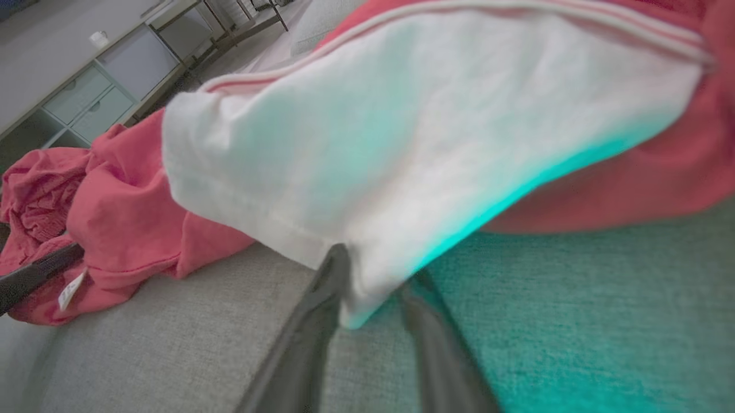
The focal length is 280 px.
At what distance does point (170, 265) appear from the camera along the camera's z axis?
0.465ft

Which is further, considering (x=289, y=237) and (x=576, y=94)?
(x=289, y=237)

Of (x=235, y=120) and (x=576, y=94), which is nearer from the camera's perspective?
(x=576, y=94)

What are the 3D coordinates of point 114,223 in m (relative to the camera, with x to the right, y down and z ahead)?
(-0.127, -0.003, 0.138)

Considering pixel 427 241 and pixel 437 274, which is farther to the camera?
pixel 437 274

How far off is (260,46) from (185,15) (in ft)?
2.37

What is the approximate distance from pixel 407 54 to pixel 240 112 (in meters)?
0.05

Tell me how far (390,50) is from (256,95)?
1.66 inches

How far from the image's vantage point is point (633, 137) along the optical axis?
0.206 ft

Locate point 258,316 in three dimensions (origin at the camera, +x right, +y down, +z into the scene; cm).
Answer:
(-4.6, 3.7, 11.9)

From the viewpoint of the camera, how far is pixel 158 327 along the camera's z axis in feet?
0.47

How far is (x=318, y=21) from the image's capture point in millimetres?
494

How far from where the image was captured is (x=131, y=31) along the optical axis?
182.4cm

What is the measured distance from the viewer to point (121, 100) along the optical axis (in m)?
1.78

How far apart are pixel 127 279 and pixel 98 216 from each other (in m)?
0.04

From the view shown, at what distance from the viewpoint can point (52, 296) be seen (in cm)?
18.5

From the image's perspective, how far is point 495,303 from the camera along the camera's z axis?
84mm

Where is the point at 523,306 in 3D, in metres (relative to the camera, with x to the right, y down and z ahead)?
(0.045, 0.022, 0.081)

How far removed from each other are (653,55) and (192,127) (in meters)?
0.13

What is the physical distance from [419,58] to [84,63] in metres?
2.46

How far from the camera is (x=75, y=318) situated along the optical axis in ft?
0.63
